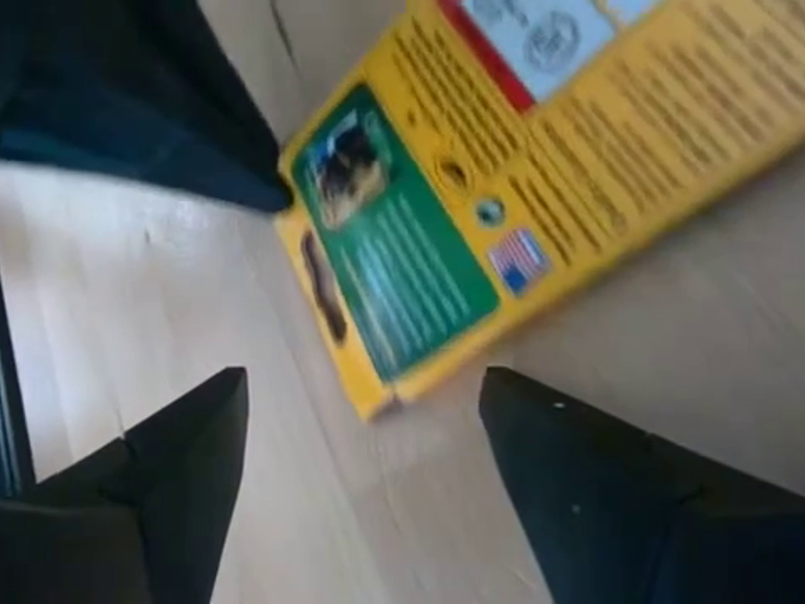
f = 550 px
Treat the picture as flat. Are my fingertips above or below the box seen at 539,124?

Below.

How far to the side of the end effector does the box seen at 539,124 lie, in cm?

Right by 2.8 centimeters.

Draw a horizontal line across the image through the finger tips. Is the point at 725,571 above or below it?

Below.

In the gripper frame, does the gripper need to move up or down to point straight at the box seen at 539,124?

Up.

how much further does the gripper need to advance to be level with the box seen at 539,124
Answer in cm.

Around 0.7 centimeters.

